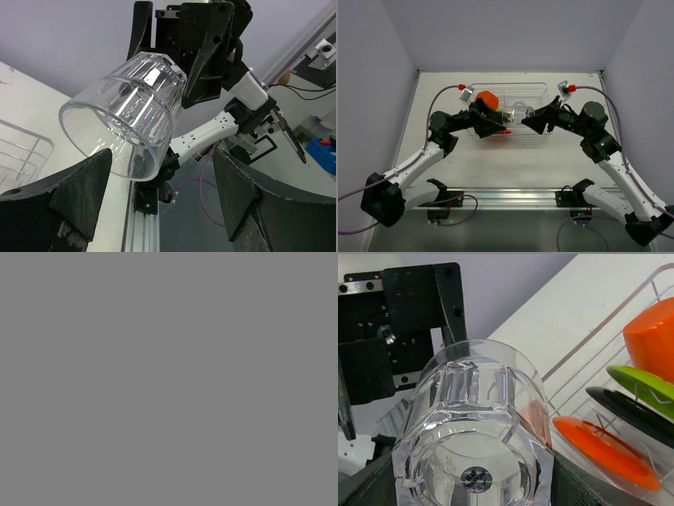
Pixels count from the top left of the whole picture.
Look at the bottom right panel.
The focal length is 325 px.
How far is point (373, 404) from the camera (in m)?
0.857
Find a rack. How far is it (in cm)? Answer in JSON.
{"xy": [593, 343], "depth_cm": 61.3}
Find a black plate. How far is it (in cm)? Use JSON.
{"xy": [634, 419], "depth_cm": 35.7}
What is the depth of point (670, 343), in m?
0.399
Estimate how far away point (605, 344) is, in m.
0.595
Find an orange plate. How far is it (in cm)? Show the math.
Position in the image: (605, 450)
Edges: (558, 416), (660, 489)
Apparent span = sqrt((660 - 558)^2 + (489 - 416)^2) = 125 px
True span ≈ 14.2 cm
Depth = focal length * true span / apparent span = 325 * 14.2 / 125 = 36.9 cm
